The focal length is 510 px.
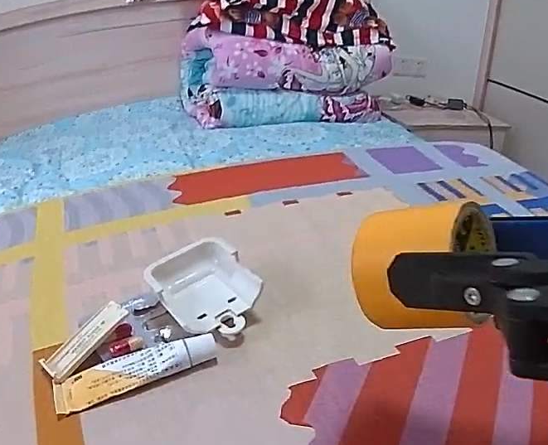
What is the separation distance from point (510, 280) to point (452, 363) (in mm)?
162

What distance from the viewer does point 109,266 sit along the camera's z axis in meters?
0.357

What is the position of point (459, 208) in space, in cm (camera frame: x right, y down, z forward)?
(6.4, -0.6, 17.1)

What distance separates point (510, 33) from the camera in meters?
2.093

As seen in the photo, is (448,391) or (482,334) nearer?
(448,391)

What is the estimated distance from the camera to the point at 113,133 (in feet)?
5.329

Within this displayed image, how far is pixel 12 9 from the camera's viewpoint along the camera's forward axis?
1.590 metres

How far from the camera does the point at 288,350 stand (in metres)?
0.277

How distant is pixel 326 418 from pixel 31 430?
0.155m

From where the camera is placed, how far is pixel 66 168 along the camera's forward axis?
1372 mm

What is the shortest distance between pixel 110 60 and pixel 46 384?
178.2 centimetres

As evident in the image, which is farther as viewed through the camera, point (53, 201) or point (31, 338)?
point (53, 201)

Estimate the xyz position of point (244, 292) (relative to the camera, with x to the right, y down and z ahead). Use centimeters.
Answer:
(-1.8, 4.1, 29.9)

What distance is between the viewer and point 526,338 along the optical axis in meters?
0.097

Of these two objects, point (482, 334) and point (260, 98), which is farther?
point (260, 98)

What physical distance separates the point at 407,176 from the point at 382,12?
5.914 feet

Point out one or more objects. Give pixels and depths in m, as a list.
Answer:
- tape roll [376,254]: 0.175 m
- white plastic tray [203,292]: 0.306 m
- small box [86,342]: 0.270 m
- tube [153,362]: 0.257 m

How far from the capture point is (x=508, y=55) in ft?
6.945
